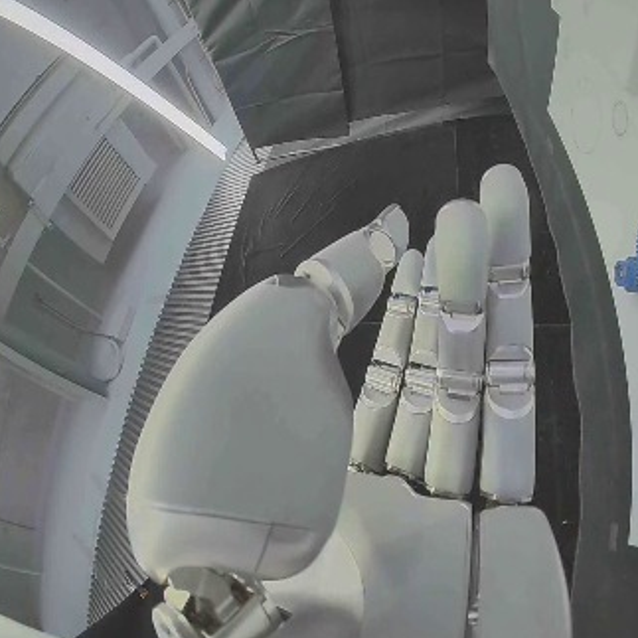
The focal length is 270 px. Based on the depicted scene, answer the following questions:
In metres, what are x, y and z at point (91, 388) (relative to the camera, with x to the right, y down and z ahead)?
(-1.261, 0.306, 1.170)

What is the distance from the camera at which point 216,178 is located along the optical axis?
65.02 inches

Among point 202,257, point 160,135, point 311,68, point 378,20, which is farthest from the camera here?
point 160,135

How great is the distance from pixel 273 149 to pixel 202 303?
831 mm

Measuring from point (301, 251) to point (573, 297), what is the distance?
2.846 feet

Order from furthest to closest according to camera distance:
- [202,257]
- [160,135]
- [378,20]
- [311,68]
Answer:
[160,135]
[202,257]
[311,68]
[378,20]

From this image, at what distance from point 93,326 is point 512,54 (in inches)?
81.22

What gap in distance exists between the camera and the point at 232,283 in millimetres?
1112

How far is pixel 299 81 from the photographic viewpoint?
3.303 feet

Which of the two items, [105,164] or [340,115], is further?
[105,164]

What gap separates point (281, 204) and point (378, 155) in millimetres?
460

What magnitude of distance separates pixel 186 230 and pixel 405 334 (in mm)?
1709

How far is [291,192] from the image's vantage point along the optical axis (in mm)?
1175

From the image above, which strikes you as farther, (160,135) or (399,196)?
(160,135)

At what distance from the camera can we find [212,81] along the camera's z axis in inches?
83.67

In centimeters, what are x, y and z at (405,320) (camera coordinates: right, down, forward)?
(3.8, 0.1, 11.5)

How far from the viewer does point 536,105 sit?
0.844 ft

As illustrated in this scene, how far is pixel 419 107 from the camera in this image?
3.118 feet

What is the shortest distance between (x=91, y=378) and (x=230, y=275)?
99.5 cm

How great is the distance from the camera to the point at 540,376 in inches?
20.89

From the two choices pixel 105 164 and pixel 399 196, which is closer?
pixel 399 196

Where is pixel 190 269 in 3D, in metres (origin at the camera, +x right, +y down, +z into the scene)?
(-0.680, -0.208, 1.325)

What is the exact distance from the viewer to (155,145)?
1.767 meters
